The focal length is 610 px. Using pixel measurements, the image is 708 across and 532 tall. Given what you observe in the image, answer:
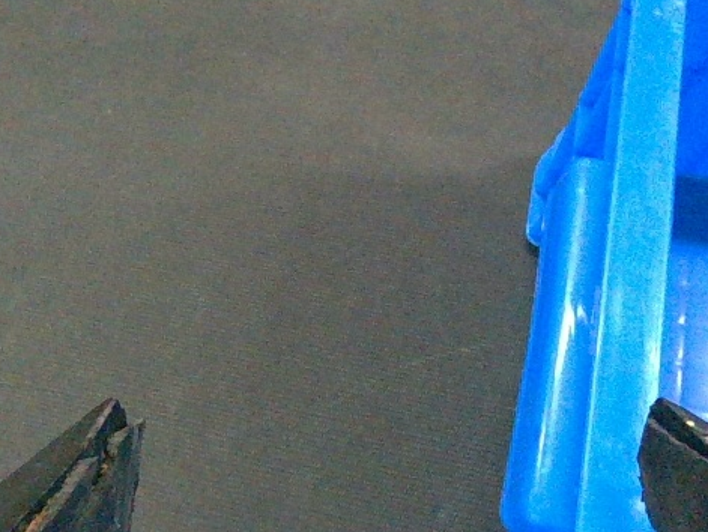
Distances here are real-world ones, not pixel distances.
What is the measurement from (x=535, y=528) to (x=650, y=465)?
0.04m

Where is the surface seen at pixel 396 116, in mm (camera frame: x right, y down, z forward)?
(26, -93, 383)

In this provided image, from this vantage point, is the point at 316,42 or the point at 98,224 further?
the point at 316,42

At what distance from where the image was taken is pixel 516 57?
40.1cm

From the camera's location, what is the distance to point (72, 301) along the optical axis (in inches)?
13.19

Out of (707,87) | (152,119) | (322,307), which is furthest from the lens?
(152,119)

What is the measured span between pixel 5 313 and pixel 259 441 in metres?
0.17

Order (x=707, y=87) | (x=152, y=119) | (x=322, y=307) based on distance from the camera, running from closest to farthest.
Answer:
(x=707, y=87), (x=322, y=307), (x=152, y=119)

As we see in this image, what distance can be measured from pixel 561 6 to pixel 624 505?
0.39m

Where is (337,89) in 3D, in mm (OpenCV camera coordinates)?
(-11, -114, 395)

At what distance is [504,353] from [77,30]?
36.8 cm

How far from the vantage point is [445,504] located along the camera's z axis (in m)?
0.28

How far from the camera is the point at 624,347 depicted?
13.5 centimetres

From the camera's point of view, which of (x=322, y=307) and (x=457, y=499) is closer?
(x=457, y=499)

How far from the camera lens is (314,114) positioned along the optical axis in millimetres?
386

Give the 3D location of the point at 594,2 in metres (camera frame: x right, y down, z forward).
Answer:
(0.162, -0.179, 0.420)

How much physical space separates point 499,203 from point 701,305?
11.5 cm

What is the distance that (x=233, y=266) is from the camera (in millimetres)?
339

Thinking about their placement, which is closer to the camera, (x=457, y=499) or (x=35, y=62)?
(x=457, y=499)

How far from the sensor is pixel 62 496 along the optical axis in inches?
3.05

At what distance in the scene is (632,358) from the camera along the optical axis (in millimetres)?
134

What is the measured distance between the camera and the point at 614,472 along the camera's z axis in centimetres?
12.0

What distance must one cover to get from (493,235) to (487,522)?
151 millimetres
